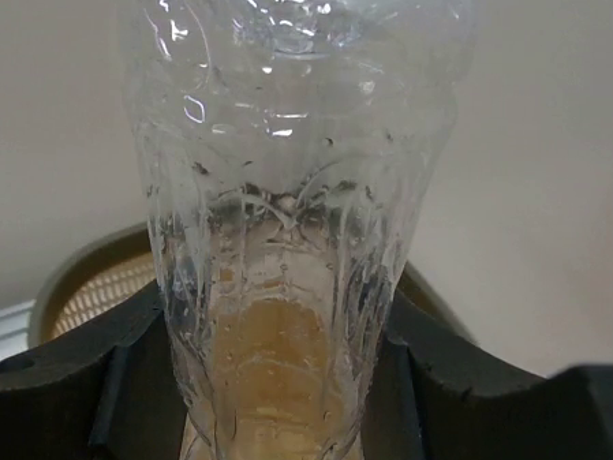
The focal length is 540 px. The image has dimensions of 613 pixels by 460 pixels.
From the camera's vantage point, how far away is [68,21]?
0.496 metres

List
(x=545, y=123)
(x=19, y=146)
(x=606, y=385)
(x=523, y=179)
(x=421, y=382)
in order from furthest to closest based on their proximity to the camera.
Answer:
(x=19, y=146), (x=523, y=179), (x=545, y=123), (x=421, y=382), (x=606, y=385)

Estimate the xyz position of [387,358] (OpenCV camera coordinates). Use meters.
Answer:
(0.013, 0.021, 0.089)

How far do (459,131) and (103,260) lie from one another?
0.396 metres

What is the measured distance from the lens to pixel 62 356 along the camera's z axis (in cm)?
8.0

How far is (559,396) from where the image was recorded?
0.039 metres

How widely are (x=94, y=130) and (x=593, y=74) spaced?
19.45 inches

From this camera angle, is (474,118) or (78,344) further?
(474,118)

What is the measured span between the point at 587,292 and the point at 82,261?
0.431 meters

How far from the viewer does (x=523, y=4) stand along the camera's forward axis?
17.98 inches

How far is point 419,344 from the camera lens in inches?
3.44

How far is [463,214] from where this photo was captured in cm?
61.2

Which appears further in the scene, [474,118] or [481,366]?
[474,118]

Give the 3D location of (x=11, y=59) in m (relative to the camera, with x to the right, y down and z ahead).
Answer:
(-0.281, -0.162, 0.492)

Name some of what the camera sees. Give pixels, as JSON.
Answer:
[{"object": "clear crushed bottle", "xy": [286, 191]}]

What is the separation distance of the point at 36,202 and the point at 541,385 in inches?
25.92

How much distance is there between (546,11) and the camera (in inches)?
17.35

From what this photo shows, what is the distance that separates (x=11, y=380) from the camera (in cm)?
6.5
